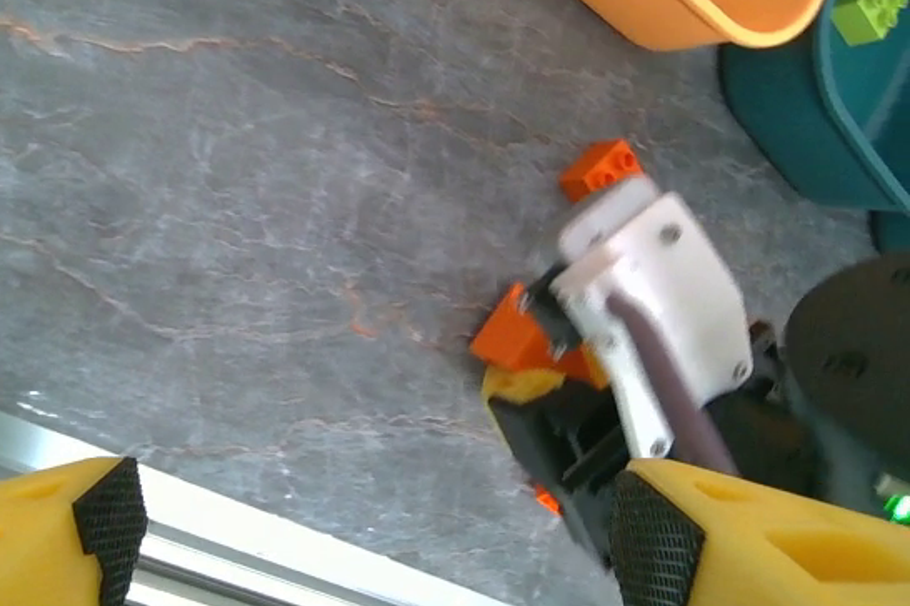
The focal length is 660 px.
Reading the scene right to left like a line of text, which comes first, the orange lego at column 607, row 160 or the small yellow-green lego at column 870, row 2?
A) the small yellow-green lego
B) the orange lego
Answer:
A) the small yellow-green lego
To help a person at the camera spot the small yellow-green lego at column 870, row 2, should I tell them it's right or left of the orange lego at column 607, row 160?
A) right
B) left
Answer:
A) right
